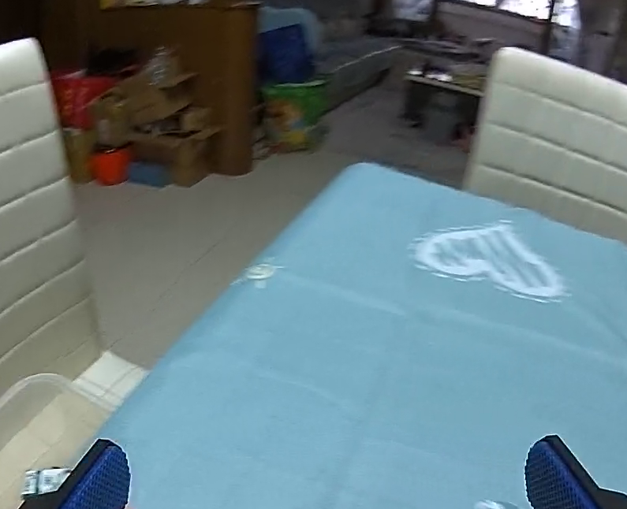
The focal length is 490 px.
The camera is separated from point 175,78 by 212.0 centimetres.
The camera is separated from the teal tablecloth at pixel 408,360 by 35.6 centimetres.
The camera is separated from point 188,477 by 25.7 centimetres.
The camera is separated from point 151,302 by 156.8 centimetres.
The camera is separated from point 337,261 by 46.2 centimetres.
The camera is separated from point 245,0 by 210.4 centimetres.
